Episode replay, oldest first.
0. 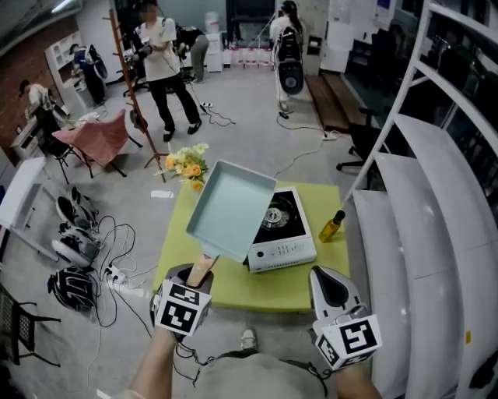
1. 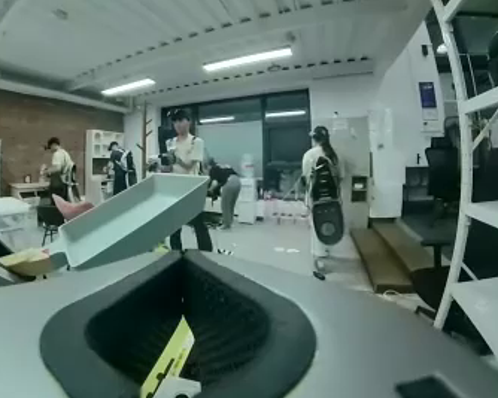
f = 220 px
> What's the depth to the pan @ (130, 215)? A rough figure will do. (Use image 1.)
Approx. 1 ft
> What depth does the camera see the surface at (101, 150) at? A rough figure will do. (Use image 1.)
Approx. 13 ft
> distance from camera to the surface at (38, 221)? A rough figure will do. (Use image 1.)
Approx. 9 ft
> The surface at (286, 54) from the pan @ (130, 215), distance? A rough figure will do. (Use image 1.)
Approx. 9 ft
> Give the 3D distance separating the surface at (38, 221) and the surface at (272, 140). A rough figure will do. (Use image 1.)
Approx. 15 ft
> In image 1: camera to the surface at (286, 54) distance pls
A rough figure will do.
Approx. 8 ft
